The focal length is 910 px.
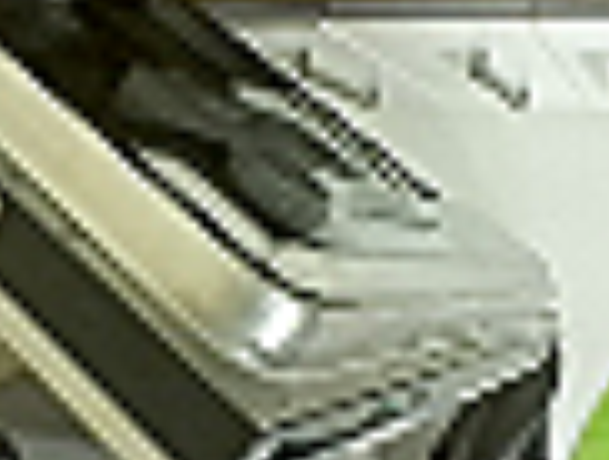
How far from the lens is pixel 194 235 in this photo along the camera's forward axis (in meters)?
0.378

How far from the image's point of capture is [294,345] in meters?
0.379

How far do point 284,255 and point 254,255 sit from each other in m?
0.019

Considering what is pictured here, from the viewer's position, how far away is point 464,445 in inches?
34.23

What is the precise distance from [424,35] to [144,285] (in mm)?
714

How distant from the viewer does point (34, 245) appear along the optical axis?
0.386 meters

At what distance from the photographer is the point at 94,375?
36.9 cm

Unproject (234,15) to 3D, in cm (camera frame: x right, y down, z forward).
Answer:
(-7.7, -24.6, 107.5)

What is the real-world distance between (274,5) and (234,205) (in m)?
0.677

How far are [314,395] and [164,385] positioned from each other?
2.66 inches

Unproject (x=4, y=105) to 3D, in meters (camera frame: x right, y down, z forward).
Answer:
(-0.131, -0.055, 0.423)

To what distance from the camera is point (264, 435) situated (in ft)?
1.119

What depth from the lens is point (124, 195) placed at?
0.393m

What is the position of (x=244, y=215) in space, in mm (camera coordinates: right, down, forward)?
(-25, -6, 403)

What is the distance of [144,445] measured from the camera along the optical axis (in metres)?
0.357

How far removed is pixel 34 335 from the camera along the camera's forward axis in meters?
0.383
